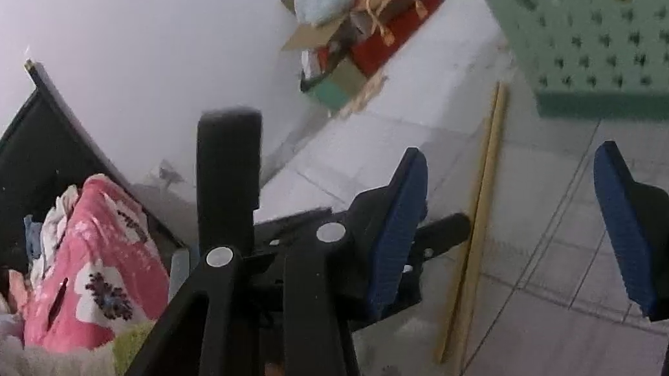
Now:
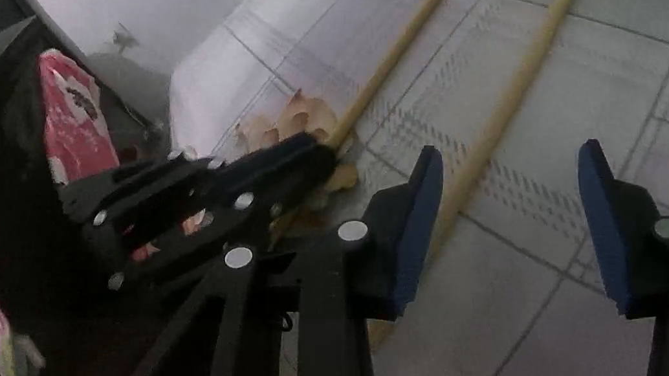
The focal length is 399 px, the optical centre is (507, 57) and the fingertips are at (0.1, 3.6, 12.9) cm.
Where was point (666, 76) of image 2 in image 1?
[575, 173]
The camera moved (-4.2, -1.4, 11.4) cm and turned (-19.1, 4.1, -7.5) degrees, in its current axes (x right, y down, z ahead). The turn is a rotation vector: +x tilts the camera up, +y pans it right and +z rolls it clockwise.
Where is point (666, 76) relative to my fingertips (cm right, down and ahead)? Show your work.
In image 1: (575, 173)
Lens distortion: small
With the camera's turn undone = (575, 173) rotated by (19.1, -4.1, 7.5) degrees = (537, 42)
Shift in x = 537 - 666 = -129 px
Pixels from centre = 537 - 507 = 30 px
Depth = (focal length * move right - pixels from centre * move ahead) / shift = (399 * (-4.2) - 30 * 11.4) / (-129) = (-1675.8 - 342) / (-129) = -2017.8 / (-129) = 15.6 cm
Right of the camera: about 6.6 cm
Down from the camera: about 0.8 cm
Offset = (right, down, depth) - fingertips = (6.6, 0.8, 15.6) - (0.1, 3.6, 12.9) = (6.5, -2.8, 2.7) cm
Between the fingers? no
